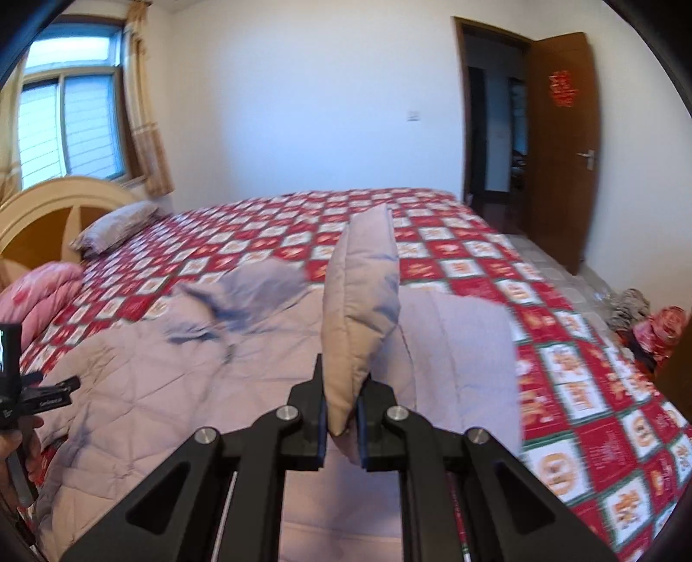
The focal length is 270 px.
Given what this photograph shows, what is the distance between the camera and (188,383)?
11.56 inches

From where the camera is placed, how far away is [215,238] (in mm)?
827

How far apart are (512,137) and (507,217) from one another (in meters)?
1.383

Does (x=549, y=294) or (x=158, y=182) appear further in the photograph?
(x=158, y=182)

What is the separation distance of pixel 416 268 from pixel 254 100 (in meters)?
2.021

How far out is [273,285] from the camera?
0.390 meters

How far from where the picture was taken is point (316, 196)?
1.208 meters

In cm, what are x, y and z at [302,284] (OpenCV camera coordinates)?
(-5.6, -1.7, 41.7)

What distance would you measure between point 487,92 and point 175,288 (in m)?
4.337

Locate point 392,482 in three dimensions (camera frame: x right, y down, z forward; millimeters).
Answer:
(48, 161, 184)

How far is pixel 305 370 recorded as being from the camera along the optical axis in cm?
30.9

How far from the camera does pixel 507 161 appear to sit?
305.0cm

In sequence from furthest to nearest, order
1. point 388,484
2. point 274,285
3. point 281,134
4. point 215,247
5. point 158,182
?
point 281,134 > point 158,182 > point 215,247 > point 274,285 > point 388,484

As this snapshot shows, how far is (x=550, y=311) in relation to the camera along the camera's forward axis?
37.3 cm

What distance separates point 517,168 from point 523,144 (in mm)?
433

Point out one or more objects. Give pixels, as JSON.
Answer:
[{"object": "wooden door", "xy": [562, 164]}]

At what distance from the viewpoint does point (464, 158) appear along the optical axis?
6.045 feet

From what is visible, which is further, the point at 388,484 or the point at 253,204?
the point at 253,204
